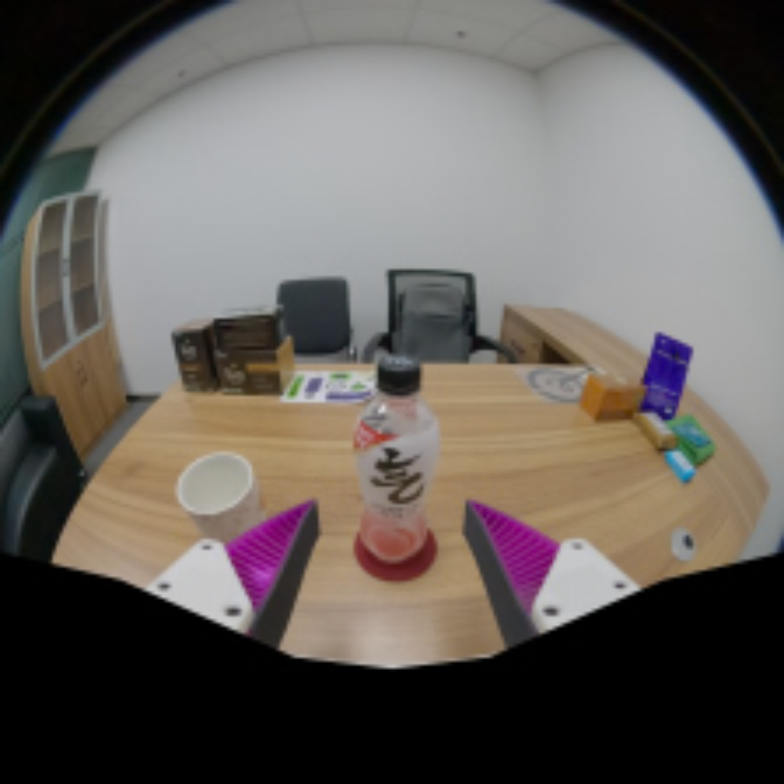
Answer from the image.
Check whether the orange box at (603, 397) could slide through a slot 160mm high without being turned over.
Yes.

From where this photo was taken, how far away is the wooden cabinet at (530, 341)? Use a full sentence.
The wooden cabinet at (530, 341) has a depth from the camera of 1191mm.

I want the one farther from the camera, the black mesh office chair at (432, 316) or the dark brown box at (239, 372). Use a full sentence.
Of the two, the black mesh office chair at (432, 316) and the dark brown box at (239, 372), the farther is the black mesh office chair.

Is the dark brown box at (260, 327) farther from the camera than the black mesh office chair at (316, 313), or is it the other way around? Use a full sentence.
Ranking the dark brown box at (260, 327) and the black mesh office chair at (316, 313) by depth, the farther comes out as the black mesh office chair.

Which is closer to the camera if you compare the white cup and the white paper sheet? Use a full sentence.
Measured from the camera, the closer of the white cup and the white paper sheet is the white cup.

